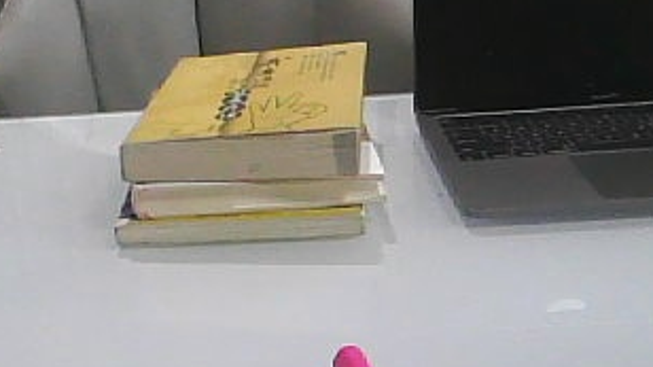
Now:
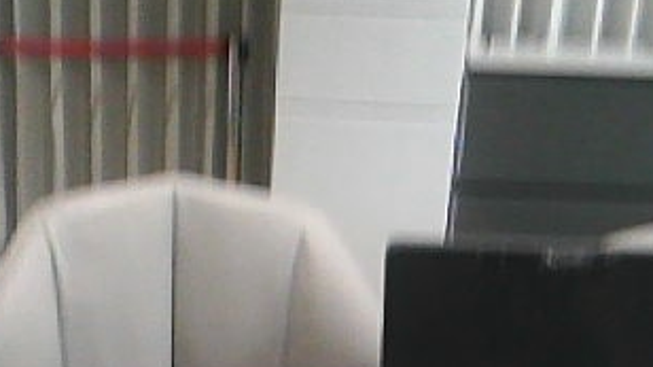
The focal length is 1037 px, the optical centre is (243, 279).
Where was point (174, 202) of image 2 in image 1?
out of view
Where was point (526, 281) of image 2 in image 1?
out of view
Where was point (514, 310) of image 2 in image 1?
out of view
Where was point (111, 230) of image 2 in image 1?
out of view
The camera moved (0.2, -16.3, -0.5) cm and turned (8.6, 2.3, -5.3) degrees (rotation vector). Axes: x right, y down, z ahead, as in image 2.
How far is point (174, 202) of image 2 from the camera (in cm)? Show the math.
Same point in image 1: out of view, so can't triangulate
Depth by eye ≈ 121.4 cm
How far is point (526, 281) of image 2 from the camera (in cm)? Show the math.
Same point in image 1: out of view, so can't triangulate
Depth by eye ≈ 81.6 cm
